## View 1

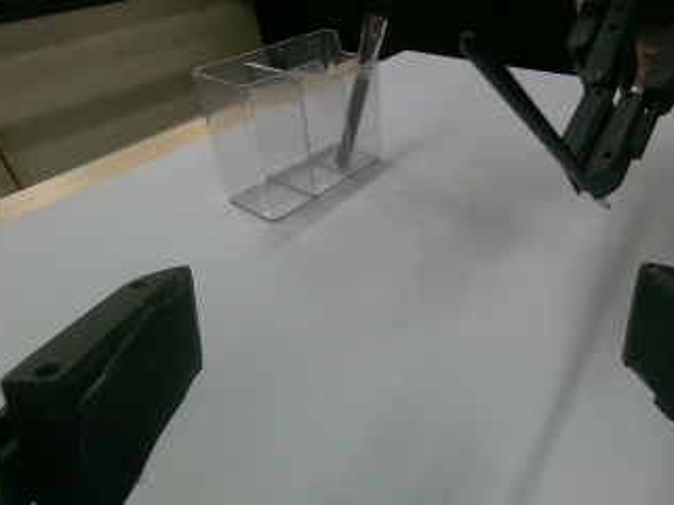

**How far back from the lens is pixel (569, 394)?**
approximately 8.0 in

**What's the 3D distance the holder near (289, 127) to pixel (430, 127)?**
approximately 7.4 in

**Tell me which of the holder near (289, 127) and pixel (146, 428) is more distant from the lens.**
the holder near (289, 127)

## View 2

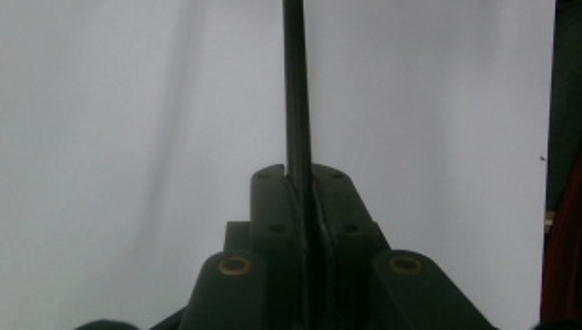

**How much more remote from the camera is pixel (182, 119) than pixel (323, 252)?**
approximately 3.1 in

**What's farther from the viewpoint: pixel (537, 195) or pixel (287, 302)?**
pixel (537, 195)

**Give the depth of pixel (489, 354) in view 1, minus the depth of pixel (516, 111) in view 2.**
1.3 in

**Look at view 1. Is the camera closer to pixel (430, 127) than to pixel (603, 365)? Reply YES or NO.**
NO

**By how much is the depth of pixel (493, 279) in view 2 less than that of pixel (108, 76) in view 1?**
49.2 in

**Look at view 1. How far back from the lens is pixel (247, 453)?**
approximately 7.8 in

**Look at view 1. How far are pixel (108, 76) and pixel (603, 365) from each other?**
approximately 61.5 in

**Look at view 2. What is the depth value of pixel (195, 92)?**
approximately 6.6 in

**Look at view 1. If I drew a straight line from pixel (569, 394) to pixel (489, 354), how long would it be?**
approximately 1.6 in

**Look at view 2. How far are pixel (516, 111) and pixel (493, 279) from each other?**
approximately 3.0 in

